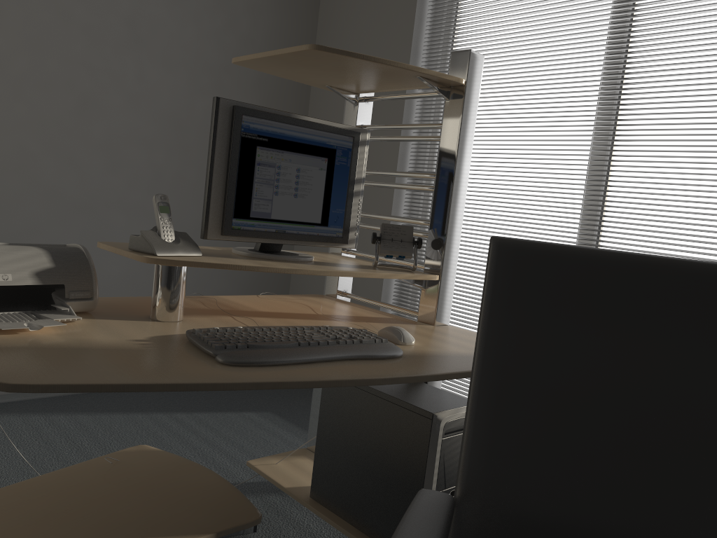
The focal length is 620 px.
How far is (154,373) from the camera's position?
110 cm

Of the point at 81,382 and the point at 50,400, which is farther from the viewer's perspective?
the point at 50,400

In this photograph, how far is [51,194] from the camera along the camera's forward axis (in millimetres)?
2862

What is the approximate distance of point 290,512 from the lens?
2.14 m

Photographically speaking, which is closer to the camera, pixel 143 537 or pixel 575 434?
pixel 575 434

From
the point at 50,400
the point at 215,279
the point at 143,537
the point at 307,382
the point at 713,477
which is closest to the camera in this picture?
the point at 713,477

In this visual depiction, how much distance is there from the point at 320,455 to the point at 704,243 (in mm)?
1527

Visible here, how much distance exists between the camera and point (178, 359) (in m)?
1.21

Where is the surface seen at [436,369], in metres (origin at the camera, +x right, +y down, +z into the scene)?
(0.17, 0.22, 1.37)

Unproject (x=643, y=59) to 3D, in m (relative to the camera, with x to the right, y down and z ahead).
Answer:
(1.14, -0.84, 2.50)

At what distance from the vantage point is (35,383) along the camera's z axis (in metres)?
0.98

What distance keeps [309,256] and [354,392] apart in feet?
1.41

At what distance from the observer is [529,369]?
0.82m

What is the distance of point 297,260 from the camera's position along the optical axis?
1.79 meters

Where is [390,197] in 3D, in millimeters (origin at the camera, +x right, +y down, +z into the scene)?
(167, -376, 3253)

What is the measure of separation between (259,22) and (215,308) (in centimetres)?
225

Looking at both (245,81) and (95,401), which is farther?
(245,81)

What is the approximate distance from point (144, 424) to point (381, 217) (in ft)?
4.90

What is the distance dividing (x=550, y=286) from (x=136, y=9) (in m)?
2.83

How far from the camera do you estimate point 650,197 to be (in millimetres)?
2465

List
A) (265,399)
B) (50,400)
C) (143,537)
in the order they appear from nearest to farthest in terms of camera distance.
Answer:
(143,537), (50,400), (265,399)

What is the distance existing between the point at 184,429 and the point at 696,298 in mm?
2400

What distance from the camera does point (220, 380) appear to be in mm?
1109
